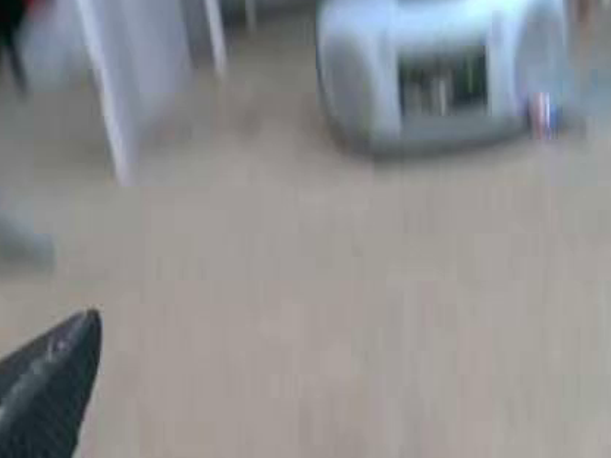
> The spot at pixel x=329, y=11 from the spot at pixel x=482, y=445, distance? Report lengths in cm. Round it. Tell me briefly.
The distance of the spot at pixel x=329, y=11 from the spot at pixel x=482, y=445 is about 97cm.
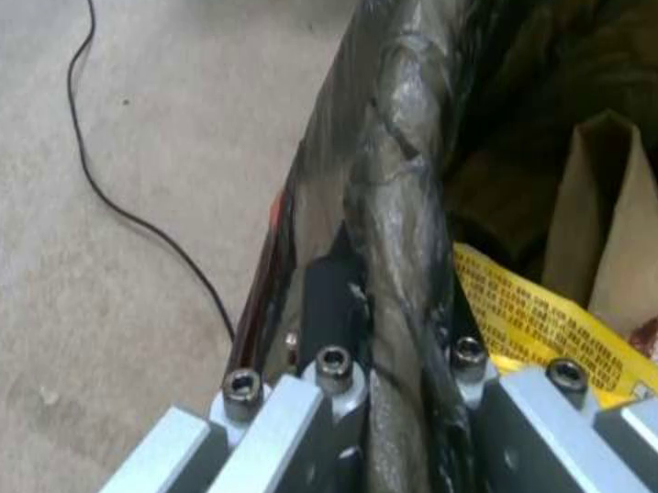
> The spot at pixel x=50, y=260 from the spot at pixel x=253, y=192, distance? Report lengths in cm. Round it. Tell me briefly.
The distance of the spot at pixel x=50, y=260 from the spot at pixel x=253, y=192 is about 31cm.
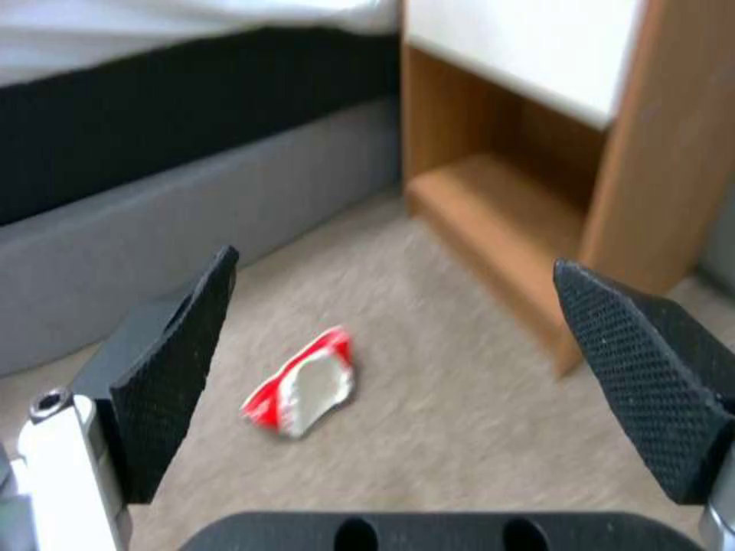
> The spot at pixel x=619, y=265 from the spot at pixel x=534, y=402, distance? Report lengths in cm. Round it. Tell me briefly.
The distance of the spot at pixel x=619, y=265 from the spot at pixel x=534, y=402 is about 16cm.
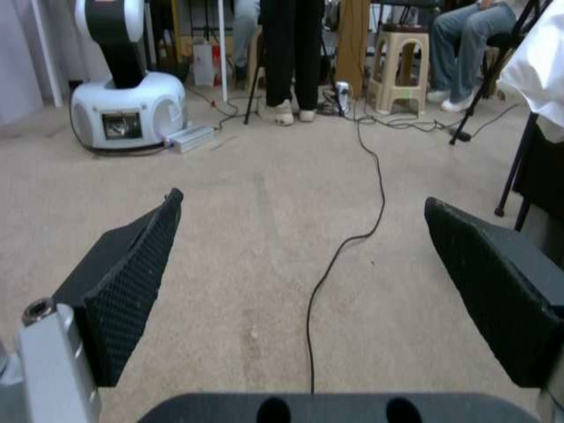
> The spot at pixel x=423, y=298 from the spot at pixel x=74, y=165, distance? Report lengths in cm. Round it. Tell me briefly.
The distance of the spot at pixel x=423, y=298 from the spot at pixel x=74, y=165 is about 151cm.
